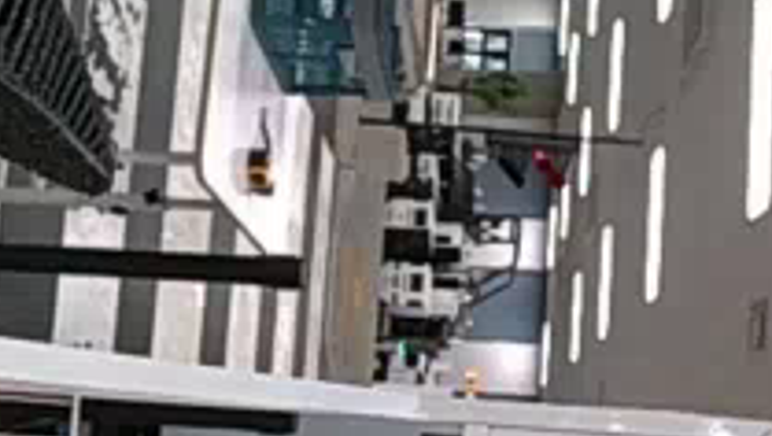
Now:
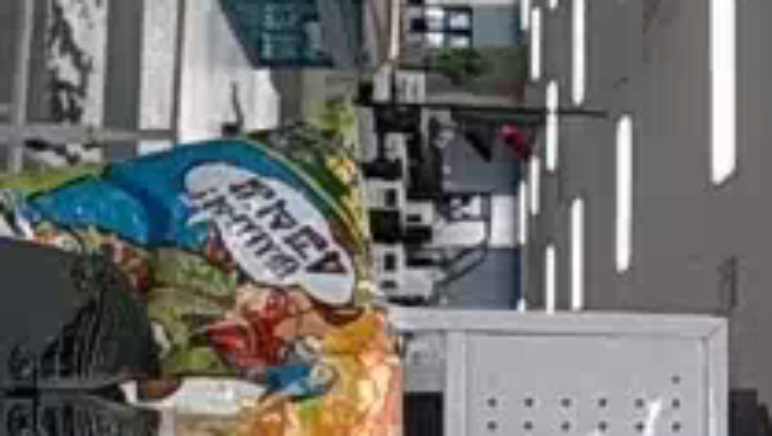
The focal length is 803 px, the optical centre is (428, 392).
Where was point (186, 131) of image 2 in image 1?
[211, 159]
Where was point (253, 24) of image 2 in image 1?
[286, 50]
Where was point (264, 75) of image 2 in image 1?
[295, 101]
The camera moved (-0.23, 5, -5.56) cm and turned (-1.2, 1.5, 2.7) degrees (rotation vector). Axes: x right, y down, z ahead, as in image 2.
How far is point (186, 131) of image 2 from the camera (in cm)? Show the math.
Same point in image 1: (211, 159)
Lens distortion: small
With the camera's turn undone = (211, 159) rotated by (1.2, -1.5, -2.7) degrees = (176, 150)
Disparity in y = 150 - 131 = 19 px
Pixels from centre = 150 - 392 = -242 px
Depth = (focal length * move down - pixels from centre * move ahead) / disparity = (803 * 5 - (-242) * (-5.56)) / 19 = (4015 - 1345.52) / 19 = 2669.48 / 19 = 140.5 cm
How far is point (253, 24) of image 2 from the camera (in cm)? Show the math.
Same point in image 1: (286, 50)
Lens distortion: small
With the camera's turn undone = (286, 50) rotated by (1.2, -1.5, -2.7) degrees = (246, 36)
Disparity in y = 36 - 24 = 12 px
Pixels from centre = 36 - 392 = -356 px
Depth = (focal length * move down - pixels from centre * move ahead) / disparity = (803 * 5 - (-356) * (-5.56)) / 12 = (4015 - 1979.36) / 12 = 2035.64 / 12 = 169.6 cm
